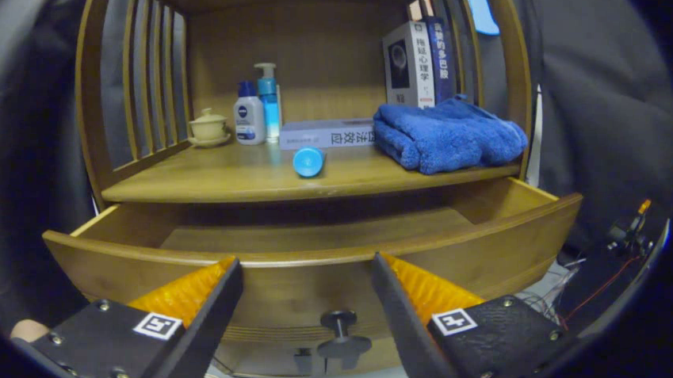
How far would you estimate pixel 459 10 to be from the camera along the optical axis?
0.299 meters

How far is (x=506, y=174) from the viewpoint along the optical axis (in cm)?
28.1

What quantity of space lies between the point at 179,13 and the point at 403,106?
0.529 metres

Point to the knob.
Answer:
(338, 323)

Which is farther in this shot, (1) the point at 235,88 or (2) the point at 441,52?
(1) the point at 235,88

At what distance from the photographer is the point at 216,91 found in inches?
19.42

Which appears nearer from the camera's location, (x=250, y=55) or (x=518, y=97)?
(x=518, y=97)

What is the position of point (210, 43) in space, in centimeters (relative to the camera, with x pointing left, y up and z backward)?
(27.8, 36.9, -44.4)

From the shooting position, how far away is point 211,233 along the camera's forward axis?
0.360 meters

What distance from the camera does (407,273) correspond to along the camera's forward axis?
0.126 meters

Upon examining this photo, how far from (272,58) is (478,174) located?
0.484 meters

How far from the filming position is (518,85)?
9.61 inches

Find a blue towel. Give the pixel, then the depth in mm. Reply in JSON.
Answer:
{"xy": [445, 138], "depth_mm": 251}

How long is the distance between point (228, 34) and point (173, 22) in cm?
13.8

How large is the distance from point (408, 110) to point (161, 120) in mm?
404

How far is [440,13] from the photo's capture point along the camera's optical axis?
342 millimetres

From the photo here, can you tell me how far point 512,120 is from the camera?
276 mm

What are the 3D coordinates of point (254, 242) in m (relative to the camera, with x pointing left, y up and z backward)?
(0.113, -0.088, -0.343)

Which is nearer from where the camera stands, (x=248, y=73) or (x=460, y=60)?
(x=460, y=60)

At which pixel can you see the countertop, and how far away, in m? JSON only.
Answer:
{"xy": [239, 181], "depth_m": 0.264}

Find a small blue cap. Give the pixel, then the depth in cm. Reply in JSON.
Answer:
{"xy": [307, 162], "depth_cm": 26.2}
